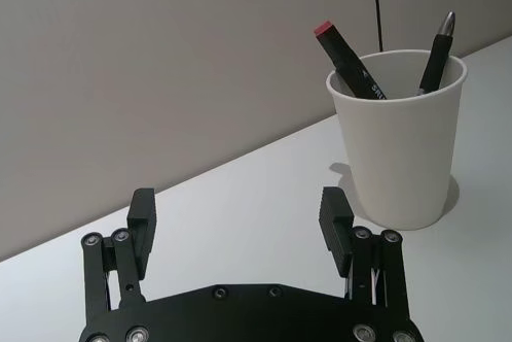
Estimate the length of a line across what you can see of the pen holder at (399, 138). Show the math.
Actual size: about 13.2 cm
Edge pixels: (373, 222), (401, 49)
Apparent size = sqrt((401 - 373)^2 + (222 - 49)^2) = 175 px
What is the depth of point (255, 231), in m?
0.33
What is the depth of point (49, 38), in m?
0.34
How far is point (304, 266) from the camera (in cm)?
28.9
